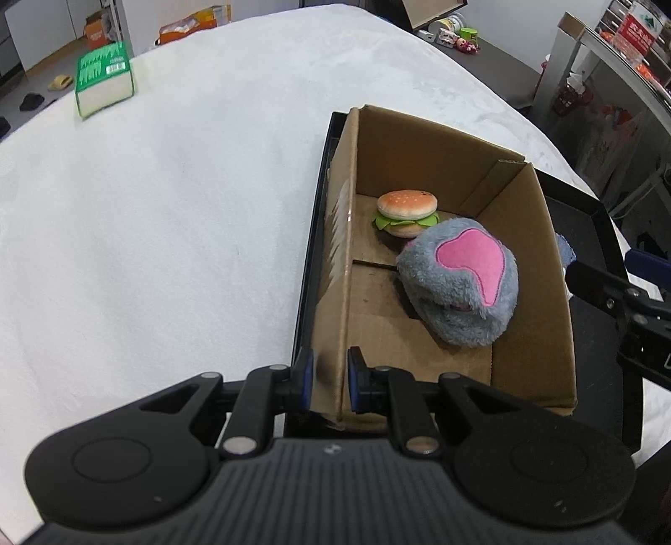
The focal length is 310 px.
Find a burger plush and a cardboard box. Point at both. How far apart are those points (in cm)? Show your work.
Burger plush: at (406, 212), depth ~ 20.7 cm
Cardboard box: at (388, 150), depth ~ 19.8 cm
Difference across the image ~ 4.4 cm
Depth difference = 20.7 - 19.8 = 0.9 cm
Distance = sqrt(difference across the image**2 + depth difference**2) = sqrt(4.4**2 + 0.9**2) = 4.5 cm
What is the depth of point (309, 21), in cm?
43.4
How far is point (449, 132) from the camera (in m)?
0.176
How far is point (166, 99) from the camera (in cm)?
31.3
